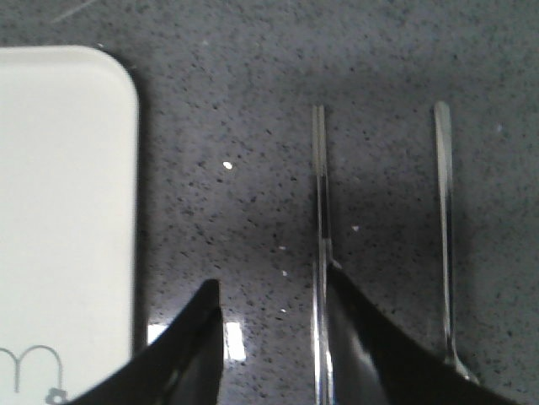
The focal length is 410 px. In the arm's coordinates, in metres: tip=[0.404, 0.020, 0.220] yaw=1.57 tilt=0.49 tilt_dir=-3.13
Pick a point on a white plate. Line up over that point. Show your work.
White plate: at (70, 105)
Going straight down, the gripper lands at: (278, 277)
Error right in the image ≈ -0.111 m
Error up in the image ≈ 0.097 m
Image right, in the arm's axes = (cos(yaw), sin(yaw)) = (cos(1.57), sin(1.57)) = (0.001, 1.000)
Image up, in the arm's axes = (-sin(yaw), cos(yaw)) = (-1.000, 0.001)
Move = error right · image right + error up · image up = -0.111 · (0.001, 1.000) + 0.097 · (-1.000, 0.001) = (-0.097, -0.111) m
Goal = tip + move = (0.404, 0.020) + (-0.097, -0.111) = (0.307, -0.091) m
Distance to move = √((-0.097)² + (-0.111)²) = 0.147 m
Already lined up (within 0.02 m)? 0.147 ≥ 0.02, so no
